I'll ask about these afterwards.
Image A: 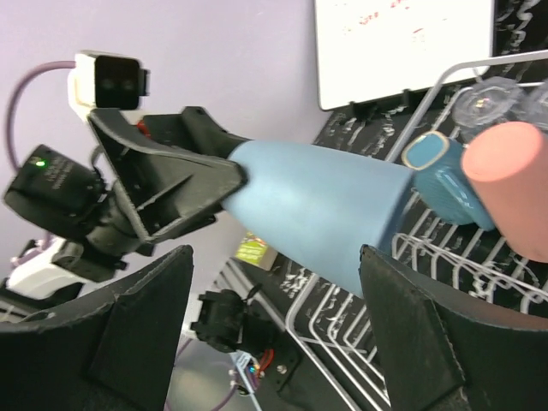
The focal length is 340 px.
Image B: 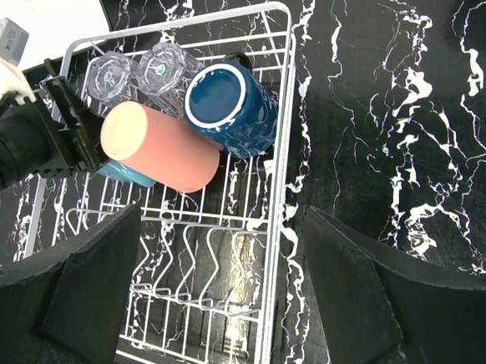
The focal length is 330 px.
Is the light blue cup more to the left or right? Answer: left
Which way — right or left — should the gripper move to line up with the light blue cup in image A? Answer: right
